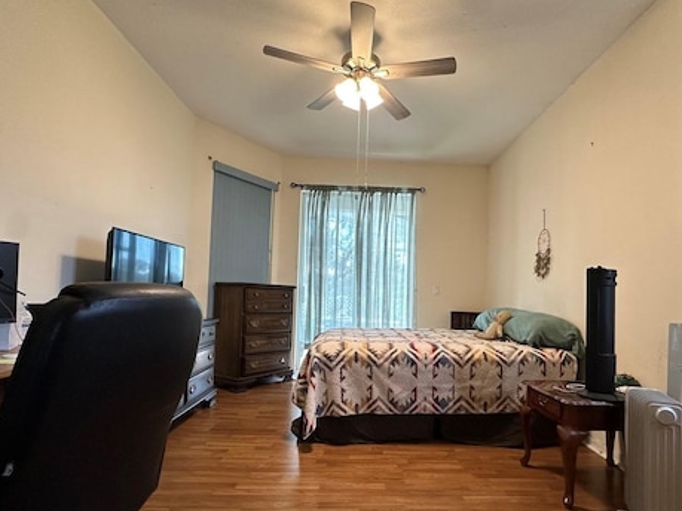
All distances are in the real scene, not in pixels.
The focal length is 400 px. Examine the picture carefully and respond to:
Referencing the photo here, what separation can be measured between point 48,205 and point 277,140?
2.69 meters

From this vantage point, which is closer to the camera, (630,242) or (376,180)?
(630,242)

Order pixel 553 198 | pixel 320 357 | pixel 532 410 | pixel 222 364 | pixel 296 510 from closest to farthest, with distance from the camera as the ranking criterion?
pixel 296 510, pixel 532 410, pixel 320 357, pixel 553 198, pixel 222 364

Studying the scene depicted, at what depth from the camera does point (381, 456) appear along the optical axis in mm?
2428

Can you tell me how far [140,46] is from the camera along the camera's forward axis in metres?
3.10

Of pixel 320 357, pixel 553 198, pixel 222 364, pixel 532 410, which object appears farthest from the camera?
pixel 222 364

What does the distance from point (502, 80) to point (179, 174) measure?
9.59ft

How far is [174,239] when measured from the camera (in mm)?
3854

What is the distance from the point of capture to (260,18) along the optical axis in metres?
2.60

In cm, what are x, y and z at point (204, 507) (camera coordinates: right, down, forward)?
(-63, 118, 188)

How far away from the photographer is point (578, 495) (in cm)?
189

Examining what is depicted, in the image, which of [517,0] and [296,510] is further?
[517,0]

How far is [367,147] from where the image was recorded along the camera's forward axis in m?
4.74

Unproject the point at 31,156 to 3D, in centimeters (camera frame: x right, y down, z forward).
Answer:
(-154, -49, 221)

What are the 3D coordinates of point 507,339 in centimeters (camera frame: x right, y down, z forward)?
(137, 69, 315)

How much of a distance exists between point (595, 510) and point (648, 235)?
58.0 inches

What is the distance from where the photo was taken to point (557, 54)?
272cm

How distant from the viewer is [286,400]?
3.73 m

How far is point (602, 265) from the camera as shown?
100 inches

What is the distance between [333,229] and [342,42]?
2.51m

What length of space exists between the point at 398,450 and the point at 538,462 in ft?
2.84

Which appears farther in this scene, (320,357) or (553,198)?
(553,198)

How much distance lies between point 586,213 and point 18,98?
341 cm
